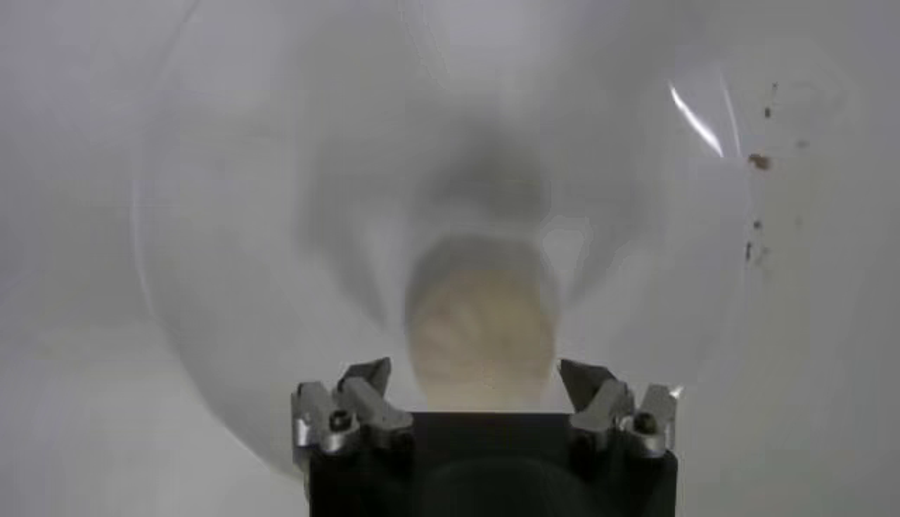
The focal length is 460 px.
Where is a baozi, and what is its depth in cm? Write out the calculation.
Location: (481, 326)
Edges: (409, 339), (553, 339)
Apparent size = 553 - 409 = 144 px
Actual size ≈ 8.1 cm
Distance = focal length · actual size / apparent size = 460 · 8.1 / 144 = 25.9 cm
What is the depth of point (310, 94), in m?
0.23
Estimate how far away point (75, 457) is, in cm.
23.7
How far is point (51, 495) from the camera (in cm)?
23.7
